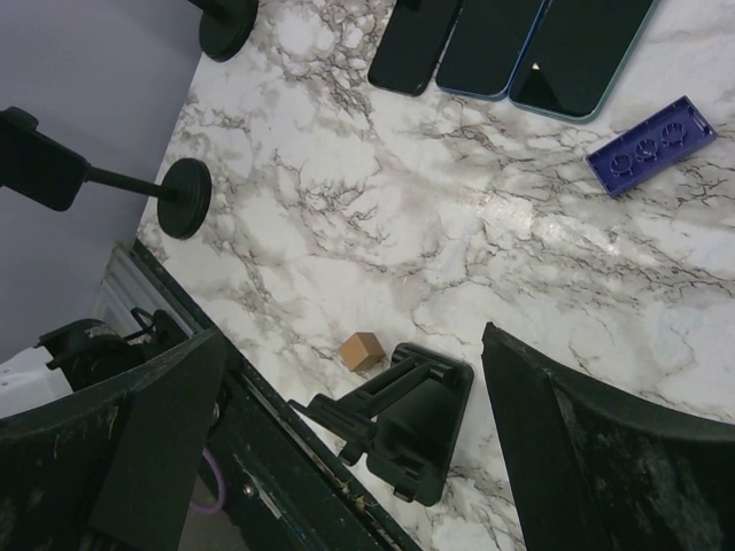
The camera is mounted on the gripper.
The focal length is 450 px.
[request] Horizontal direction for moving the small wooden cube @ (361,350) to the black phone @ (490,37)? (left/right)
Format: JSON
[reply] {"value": "right"}
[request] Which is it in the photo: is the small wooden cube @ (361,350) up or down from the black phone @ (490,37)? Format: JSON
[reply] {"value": "down"}
